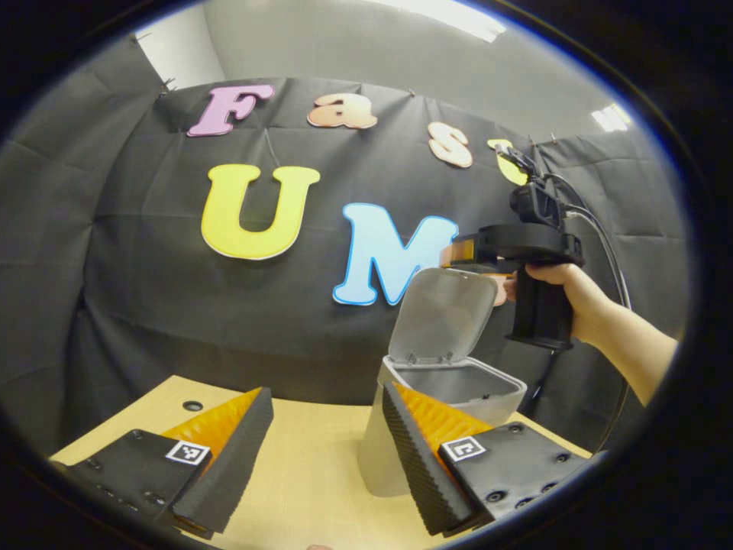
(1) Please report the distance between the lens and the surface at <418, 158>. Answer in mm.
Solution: about 775 mm
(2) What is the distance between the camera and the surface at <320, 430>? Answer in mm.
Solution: about 523 mm
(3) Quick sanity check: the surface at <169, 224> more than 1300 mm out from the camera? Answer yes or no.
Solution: no
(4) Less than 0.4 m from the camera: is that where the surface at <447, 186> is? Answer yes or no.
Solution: no
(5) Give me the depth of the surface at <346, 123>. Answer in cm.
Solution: about 74.3 cm
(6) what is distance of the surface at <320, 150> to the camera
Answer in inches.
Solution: about 27.7 in
